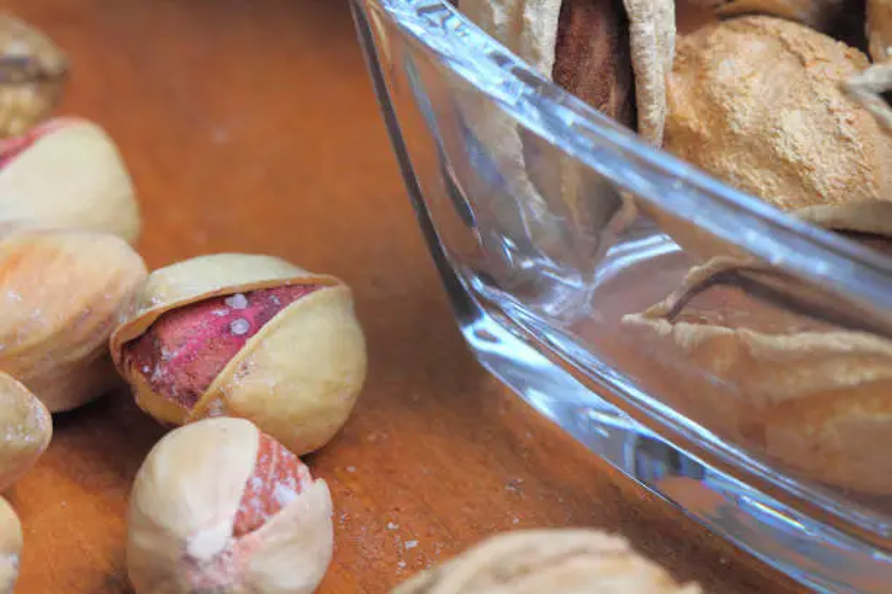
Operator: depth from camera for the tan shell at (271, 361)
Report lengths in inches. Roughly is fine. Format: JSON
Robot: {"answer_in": 5}
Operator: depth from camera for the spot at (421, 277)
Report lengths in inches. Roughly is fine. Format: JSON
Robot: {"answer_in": 6}
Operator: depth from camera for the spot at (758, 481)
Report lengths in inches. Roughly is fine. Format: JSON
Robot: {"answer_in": 5}
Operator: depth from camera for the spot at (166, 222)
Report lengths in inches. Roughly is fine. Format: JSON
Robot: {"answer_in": 6}
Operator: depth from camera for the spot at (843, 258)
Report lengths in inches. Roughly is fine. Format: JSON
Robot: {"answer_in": 4}
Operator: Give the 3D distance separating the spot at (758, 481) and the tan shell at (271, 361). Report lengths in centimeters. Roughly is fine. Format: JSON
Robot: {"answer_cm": 3}
